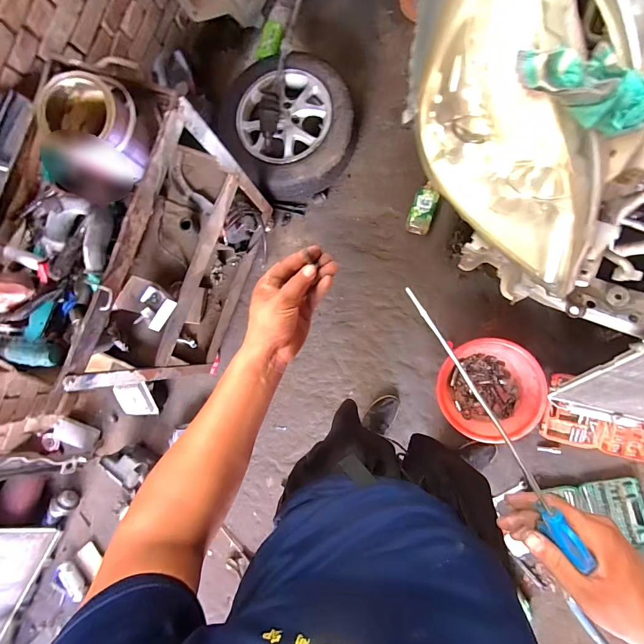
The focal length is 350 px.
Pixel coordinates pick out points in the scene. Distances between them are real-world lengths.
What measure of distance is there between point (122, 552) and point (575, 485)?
152.6cm

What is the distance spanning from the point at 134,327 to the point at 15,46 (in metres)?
0.883

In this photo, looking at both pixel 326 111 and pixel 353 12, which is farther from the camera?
pixel 353 12

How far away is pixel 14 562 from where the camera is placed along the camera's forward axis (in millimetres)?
1513

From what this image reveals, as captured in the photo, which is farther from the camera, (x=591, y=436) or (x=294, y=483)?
(x=591, y=436)

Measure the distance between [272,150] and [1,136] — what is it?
84.5 centimetres

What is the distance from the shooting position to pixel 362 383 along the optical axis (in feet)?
4.811

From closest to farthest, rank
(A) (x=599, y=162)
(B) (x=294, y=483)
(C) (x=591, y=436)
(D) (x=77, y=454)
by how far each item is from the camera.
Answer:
(A) (x=599, y=162) < (B) (x=294, y=483) < (C) (x=591, y=436) < (D) (x=77, y=454)

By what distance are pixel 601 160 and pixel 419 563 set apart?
0.538 meters

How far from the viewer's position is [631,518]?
120.7 centimetres

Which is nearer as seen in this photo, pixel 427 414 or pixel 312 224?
pixel 427 414

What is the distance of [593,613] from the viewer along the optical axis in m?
0.313

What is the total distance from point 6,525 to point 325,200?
1.962 metres

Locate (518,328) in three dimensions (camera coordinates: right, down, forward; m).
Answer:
(0.791, 0.029, 1.381)

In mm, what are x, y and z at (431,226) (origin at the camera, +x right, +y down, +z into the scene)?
(448, -388, 1429)

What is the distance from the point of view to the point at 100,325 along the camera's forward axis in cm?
85.2

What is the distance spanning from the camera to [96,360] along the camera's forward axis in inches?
43.36

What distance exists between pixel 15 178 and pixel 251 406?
94.4cm

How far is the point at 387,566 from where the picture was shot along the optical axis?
328 millimetres

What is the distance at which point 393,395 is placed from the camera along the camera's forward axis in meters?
1.420

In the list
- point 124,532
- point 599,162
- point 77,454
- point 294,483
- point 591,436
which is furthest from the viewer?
point 77,454

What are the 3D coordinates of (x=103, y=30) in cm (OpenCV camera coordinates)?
(-76.4, -102.0, 128.8)

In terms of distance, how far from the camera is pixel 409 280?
138.0 cm
